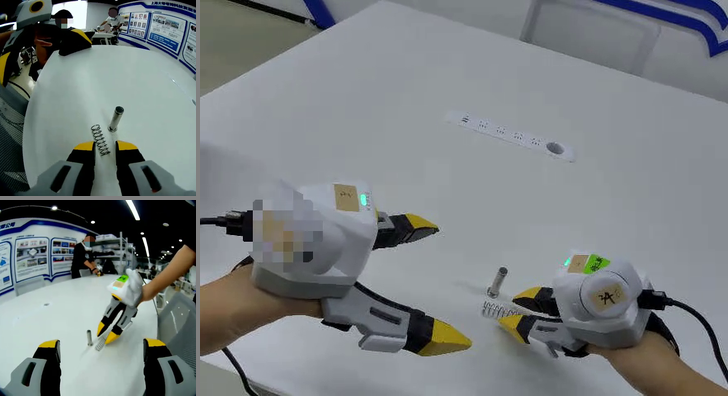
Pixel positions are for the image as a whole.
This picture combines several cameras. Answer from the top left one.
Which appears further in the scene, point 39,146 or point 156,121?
point 156,121

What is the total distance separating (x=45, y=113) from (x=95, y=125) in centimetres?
11.4

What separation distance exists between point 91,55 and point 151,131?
407 mm

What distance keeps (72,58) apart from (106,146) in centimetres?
39.4

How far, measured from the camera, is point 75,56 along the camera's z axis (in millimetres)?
400

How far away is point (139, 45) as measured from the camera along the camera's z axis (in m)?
2.367

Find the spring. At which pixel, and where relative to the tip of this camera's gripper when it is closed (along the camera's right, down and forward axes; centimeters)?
(100, 140), offset (-1.2, 0.3, 0.7)

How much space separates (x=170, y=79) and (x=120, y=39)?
409.2 cm

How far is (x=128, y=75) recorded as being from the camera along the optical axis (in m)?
0.275

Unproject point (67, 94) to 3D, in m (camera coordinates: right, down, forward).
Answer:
(-0.077, -0.010, 0.205)

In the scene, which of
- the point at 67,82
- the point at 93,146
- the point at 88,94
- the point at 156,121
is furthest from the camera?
the point at 67,82

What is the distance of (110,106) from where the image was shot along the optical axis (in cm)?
18.1

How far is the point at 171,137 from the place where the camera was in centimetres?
12.0

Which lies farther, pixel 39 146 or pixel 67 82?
pixel 67 82

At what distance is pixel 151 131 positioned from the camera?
0.450ft

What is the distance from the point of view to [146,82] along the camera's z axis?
0.827 feet

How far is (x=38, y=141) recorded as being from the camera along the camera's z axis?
4.68 inches

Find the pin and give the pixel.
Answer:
[116,118]

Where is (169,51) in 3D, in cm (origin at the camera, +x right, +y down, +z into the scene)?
(173.9, -122.4, 137.5)
